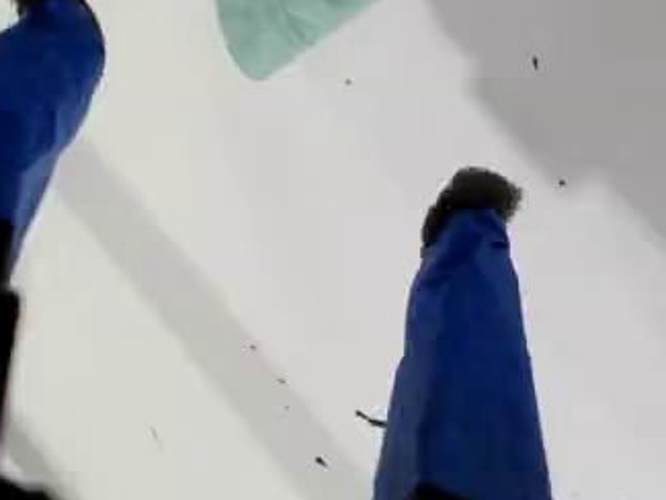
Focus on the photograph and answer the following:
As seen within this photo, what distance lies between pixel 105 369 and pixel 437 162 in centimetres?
17.6

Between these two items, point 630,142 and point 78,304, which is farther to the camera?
point 78,304

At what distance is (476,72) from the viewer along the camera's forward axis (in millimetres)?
204

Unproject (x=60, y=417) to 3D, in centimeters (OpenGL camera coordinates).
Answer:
(-10.0, -6.2, -38.4)

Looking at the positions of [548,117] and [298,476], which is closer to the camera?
[548,117]

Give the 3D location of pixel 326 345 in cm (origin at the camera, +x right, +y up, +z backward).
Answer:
(-0.2, -2.6, -27.6)

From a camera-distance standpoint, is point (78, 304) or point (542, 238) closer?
point (542, 238)

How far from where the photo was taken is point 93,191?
0.31 metres

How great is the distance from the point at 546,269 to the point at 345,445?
3.90 inches

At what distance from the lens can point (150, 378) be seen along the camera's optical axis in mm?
338

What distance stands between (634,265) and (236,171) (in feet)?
0.36

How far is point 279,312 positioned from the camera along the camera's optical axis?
28.2 centimetres

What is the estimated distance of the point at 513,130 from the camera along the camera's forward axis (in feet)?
0.67

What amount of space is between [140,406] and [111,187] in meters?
0.09

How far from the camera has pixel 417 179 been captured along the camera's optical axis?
22.6cm

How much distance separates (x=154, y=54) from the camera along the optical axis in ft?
0.87

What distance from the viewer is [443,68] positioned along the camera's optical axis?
208mm

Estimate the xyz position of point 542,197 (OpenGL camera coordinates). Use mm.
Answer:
(44, 11, -208)

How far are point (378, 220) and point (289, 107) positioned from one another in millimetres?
34

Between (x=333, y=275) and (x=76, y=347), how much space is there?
0.13m

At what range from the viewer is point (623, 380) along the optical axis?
0.709 feet
